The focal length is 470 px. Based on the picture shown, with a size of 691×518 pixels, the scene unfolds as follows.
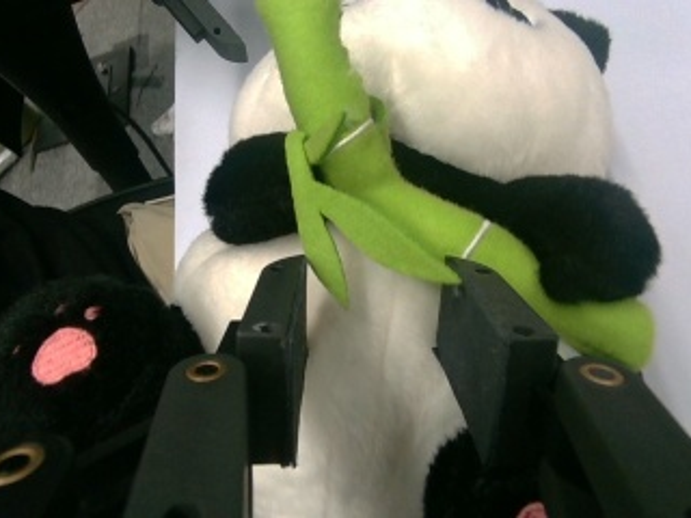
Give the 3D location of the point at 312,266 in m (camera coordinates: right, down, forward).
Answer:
(-0.008, 0.002, 0.115)

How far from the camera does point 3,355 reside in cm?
10.8

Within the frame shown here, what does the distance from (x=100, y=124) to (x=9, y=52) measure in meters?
0.11

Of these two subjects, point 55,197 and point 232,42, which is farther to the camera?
point 55,197

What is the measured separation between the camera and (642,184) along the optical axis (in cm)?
21.9

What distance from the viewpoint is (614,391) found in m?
0.07

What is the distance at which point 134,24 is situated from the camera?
1.45 metres

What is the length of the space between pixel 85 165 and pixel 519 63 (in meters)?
1.37

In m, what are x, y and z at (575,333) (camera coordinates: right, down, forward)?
(0.056, 0.018, 0.116)

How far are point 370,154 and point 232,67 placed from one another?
0.737 feet

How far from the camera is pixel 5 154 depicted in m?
1.24

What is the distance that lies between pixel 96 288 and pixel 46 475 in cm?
7.5

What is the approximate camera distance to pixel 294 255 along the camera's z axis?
0.12m

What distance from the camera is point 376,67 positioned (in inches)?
5.40

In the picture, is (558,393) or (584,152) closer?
(558,393)

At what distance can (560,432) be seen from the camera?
0.229 feet

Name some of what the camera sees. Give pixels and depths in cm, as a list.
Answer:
- panda [473,98]: 13.6 cm
- bamboo stalk [378,184]: 12.4 cm

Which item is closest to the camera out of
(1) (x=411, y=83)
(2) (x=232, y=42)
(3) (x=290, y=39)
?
(3) (x=290, y=39)
